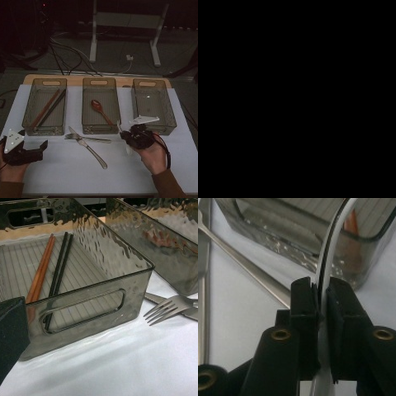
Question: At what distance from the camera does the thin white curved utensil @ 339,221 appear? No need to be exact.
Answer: 11 cm

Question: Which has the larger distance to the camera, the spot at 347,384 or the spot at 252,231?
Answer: The spot at 252,231

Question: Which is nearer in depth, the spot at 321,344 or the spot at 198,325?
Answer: The spot at 321,344

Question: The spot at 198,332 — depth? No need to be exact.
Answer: 20 cm

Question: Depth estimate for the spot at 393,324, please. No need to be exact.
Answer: 19 cm

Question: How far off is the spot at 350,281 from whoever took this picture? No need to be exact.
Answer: 19 cm

